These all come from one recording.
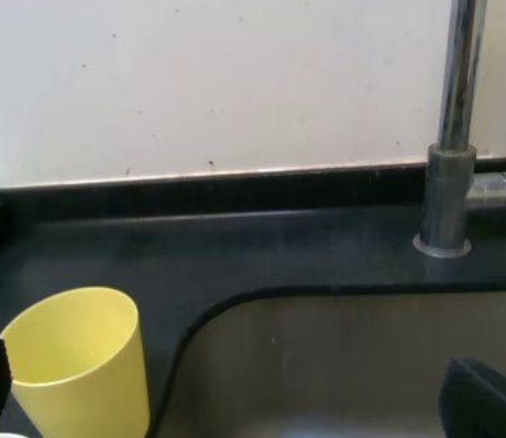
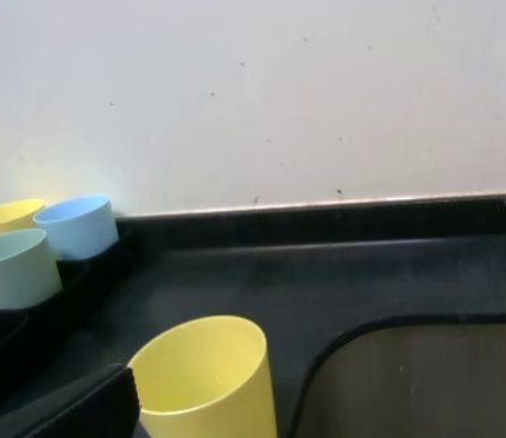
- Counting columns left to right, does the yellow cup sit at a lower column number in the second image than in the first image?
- No.
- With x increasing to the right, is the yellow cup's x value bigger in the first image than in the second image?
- No.
